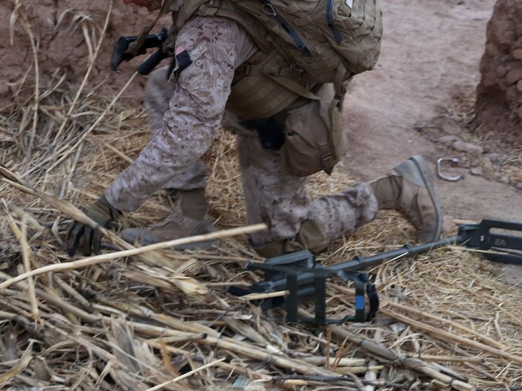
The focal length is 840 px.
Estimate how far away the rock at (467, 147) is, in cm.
451.6
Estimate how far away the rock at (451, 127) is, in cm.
478.1
